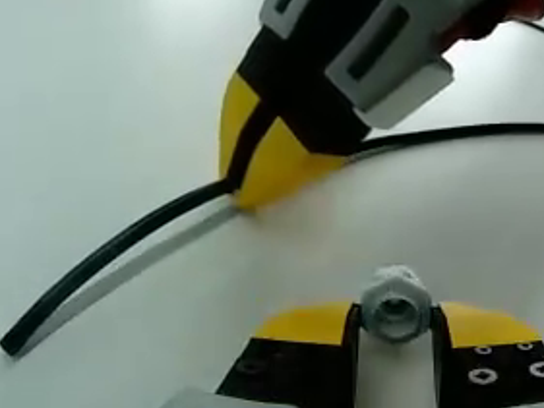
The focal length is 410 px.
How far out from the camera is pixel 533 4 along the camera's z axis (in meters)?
0.122

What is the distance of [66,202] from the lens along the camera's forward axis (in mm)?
170

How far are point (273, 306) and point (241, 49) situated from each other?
0.198 m

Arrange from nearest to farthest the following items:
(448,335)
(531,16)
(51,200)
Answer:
1. (448,335)
2. (531,16)
3. (51,200)

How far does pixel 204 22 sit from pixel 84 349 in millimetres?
264

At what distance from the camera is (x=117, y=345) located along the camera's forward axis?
0.429 ft

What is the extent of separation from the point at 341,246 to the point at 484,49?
0.304 metres

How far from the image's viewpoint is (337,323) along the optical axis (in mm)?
104

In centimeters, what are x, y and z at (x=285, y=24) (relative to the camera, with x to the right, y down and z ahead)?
(0.3, -6.8, 14.6)

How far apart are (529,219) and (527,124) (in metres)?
0.097

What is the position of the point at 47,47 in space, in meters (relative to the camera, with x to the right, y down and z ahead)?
(-0.175, -0.100, 0.257)

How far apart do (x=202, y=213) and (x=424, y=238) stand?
98 mm

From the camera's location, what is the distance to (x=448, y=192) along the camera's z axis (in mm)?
196

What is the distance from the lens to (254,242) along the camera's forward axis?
0.168m

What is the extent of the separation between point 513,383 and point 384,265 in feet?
0.320

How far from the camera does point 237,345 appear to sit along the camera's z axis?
0.137 metres

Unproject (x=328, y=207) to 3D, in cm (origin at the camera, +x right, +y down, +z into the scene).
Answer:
(2.5, 0.2, 18.4)

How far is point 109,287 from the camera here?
0.479 feet

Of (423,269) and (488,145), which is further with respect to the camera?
(488,145)

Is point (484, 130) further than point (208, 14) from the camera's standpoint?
No

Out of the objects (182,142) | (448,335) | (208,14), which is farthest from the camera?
(208,14)

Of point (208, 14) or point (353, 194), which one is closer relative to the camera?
point (353, 194)

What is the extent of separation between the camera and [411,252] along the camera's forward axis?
169 mm
